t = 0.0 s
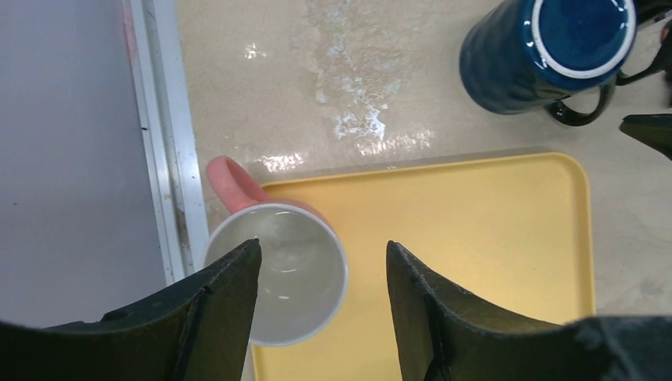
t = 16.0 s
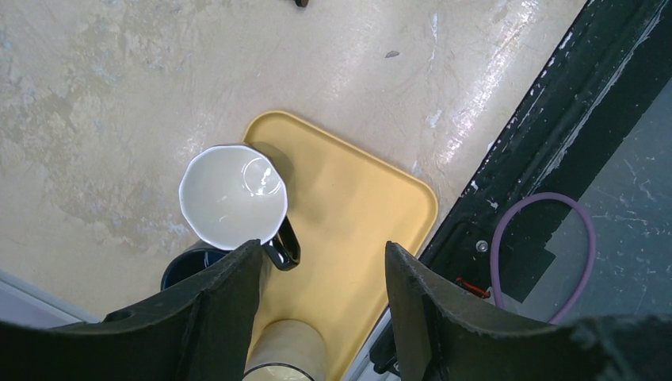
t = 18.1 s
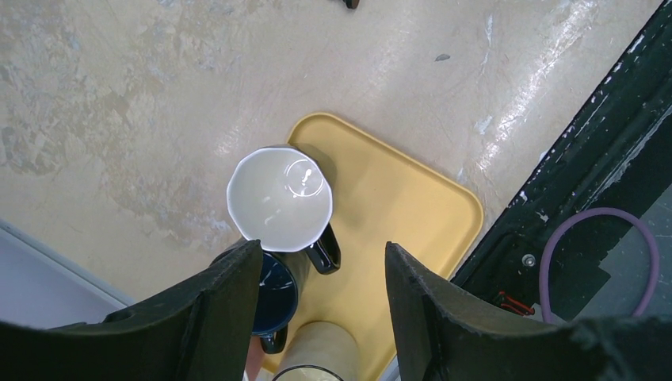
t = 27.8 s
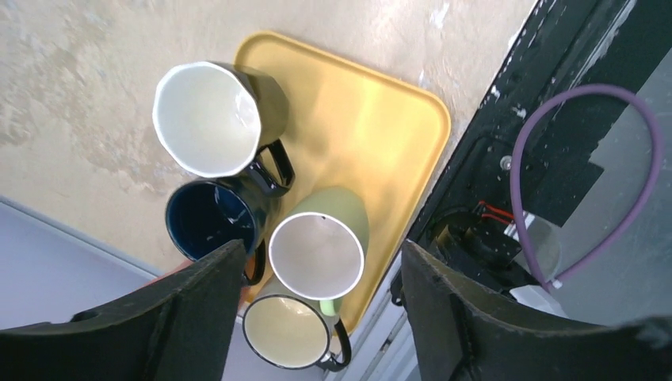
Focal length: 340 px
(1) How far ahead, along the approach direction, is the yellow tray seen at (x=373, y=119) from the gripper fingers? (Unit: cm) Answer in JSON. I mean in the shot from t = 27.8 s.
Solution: {"value_cm": 19.9}
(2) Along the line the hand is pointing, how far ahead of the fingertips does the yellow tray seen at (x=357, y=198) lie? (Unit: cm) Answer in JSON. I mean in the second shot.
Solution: {"value_cm": 16.3}
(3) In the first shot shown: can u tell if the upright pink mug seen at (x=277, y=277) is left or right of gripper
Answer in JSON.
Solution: {"value": "left"}
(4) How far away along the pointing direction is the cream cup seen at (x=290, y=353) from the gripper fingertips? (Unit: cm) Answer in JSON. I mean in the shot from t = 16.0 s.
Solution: {"value_cm": 2.4}
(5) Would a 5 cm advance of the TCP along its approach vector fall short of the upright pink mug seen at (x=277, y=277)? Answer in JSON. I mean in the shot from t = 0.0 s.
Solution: {"value": false}
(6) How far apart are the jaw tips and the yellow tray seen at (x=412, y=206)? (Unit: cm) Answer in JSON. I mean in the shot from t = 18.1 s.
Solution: {"value_cm": 23.2}
